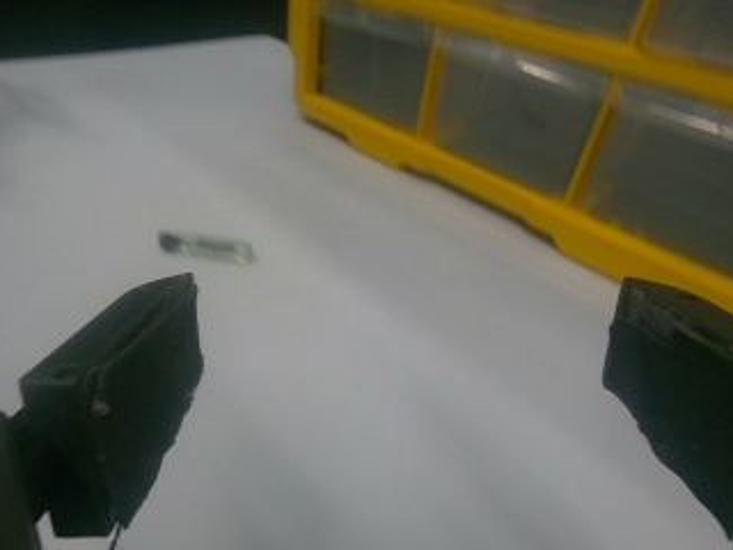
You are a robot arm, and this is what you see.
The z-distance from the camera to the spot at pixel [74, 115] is 41.0 centimeters.
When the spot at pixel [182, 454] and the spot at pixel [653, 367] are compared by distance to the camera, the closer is the spot at pixel [653, 367].
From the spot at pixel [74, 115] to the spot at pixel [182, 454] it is 35.3 centimeters.
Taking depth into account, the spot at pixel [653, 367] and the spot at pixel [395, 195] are 28.5 centimeters apart.
